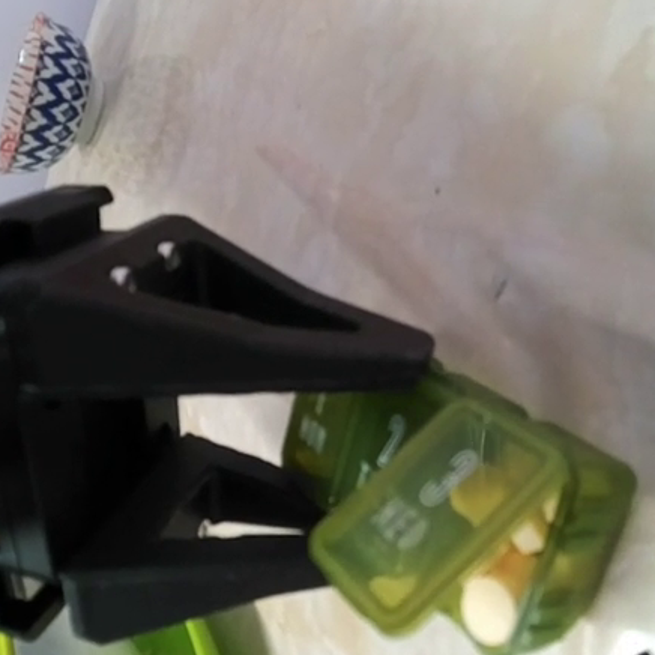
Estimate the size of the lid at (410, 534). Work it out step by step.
Actual span: about 4.0 cm
Opposite edges: (346, 595), (526, 425)
Apparent span = sqrt((526 - 346)^2 + (595 - 425)^2) = 248 px
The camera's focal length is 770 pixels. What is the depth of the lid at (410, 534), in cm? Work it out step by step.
Depth = focal length * actual span / apparent span = 770 * 4.0 / 248 = 12.4 cm
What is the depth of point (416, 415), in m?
0.149
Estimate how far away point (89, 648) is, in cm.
23.7
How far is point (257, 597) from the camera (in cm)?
16.1
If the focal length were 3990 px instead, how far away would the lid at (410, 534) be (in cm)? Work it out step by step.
Depth = focal length * actual span / apparent span = 3990 * 4.0 / 248 = 64.4 cm
